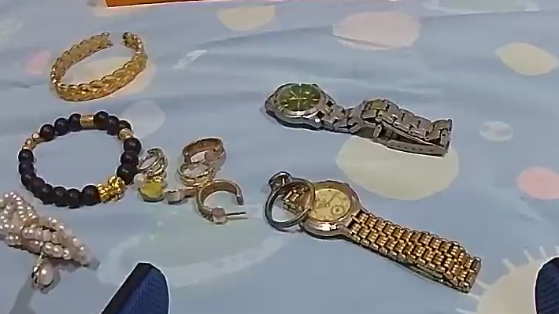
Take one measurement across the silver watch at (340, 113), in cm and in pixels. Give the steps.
Actual span ≈ 8.3 cm
Edges: (267, 97), (451, 138)
Apparent span = √((451 - 267)² + (138 - 97)²) = 189 px
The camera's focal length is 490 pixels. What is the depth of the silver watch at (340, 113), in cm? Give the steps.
Distance = focal length × actual span / apparent span = 490 × 8.3 / 189 = 21.5 cm
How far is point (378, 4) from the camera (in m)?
0.297
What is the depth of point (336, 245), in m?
0.163
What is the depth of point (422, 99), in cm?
22.1
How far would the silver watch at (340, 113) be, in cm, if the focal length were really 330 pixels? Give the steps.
Distance = focal length × actual span / apparent span = 330 × 8.3 / 189 = 14.5 cm
